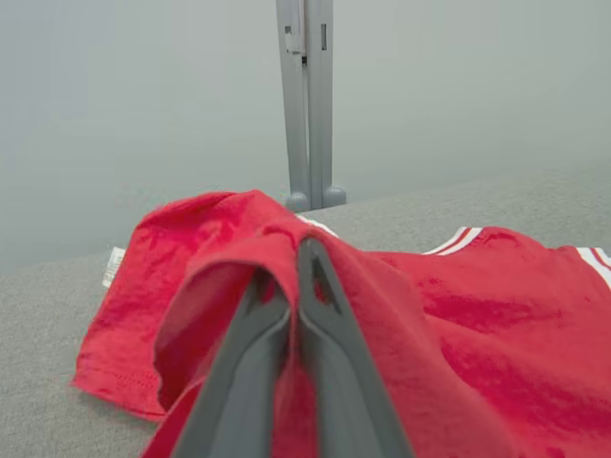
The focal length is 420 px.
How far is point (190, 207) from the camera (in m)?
0.270
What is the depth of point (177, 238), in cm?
27.1
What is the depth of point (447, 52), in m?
0.647
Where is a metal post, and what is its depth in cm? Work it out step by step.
Position in the image: (305, 73)
Endpoints: (281, 73), (332, 71)
Apparent size = √((332 - 281)² + (73 - 71)²) = 51 px
Real size ≈ 7.7 cm
Depth = focal length · real size / apparent size = 420 · 7.7 / 51 = 63.4 cm
